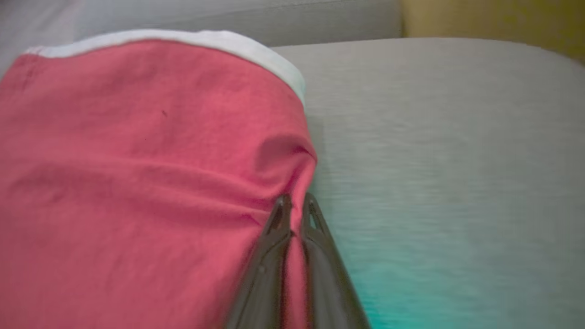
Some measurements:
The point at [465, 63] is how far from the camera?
About 189 millimetres.
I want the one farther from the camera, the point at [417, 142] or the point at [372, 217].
The point at [417, 142] lies farther out.
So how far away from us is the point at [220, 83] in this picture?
It's roughly 112 millimetres from the lens.
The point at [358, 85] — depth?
The depth is 172 millimetres.
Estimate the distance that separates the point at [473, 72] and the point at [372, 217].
Roughly 166 millimetres in a straight line.
